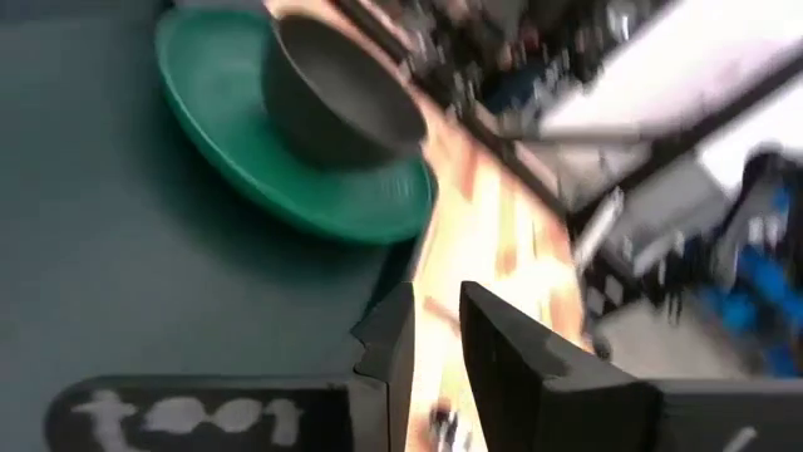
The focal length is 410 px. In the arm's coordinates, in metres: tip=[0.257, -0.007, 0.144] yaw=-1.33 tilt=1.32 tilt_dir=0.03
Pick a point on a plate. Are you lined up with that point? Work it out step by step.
Plate: pixel (314, 188)
Spot straight below the gripper: below the picture
Error right in the picture ≈ 0.002 m
Error up in the picture ≈ 0.220 m
Picture right, in the arm's axes = (cos(yaw), sin(yaw)) = (cos(-1.33), sin(-1.33)) = (0.238, -0.971)
Picture up, in the arm's axes = (-sin(yaw), cos(yaw)) = (0.971, 0.238)
Move = error right × picture right + error up × picture up = 0.002 × (0.238, -0.971) + 0.220 × (0.971, 0.238) = (0.214, 0.050) m
Goal = tip + move = (0.257, -0.007) + (0.214, 0.050) = (0.471, 0.043) m
Distance to move = √(0.214² + 0.050²) = 0.220 m
Lined up (within 0.02 m)? 0.220 ≥ 0.02, so no
